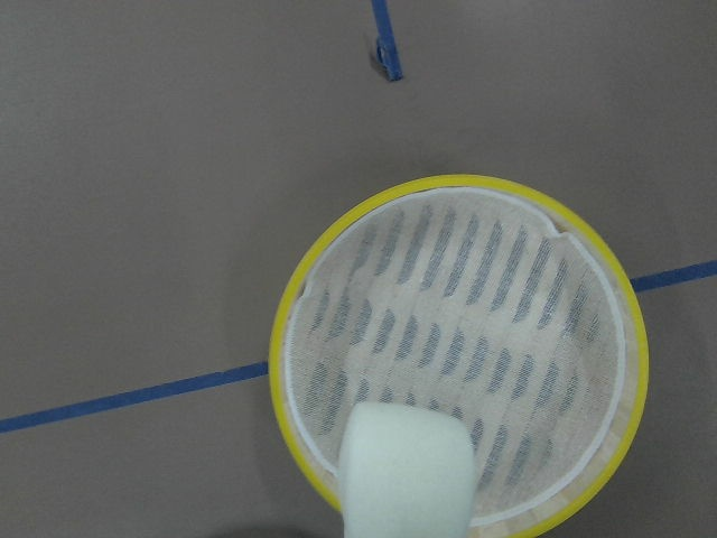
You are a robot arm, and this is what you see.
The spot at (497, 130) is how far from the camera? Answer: It's roughly 0.355 m from the lens.
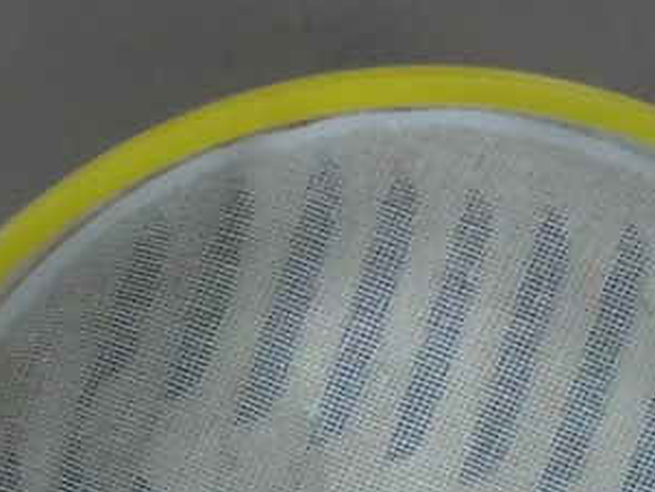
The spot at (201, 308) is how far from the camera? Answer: It's roughly 0.198 m from the lens.
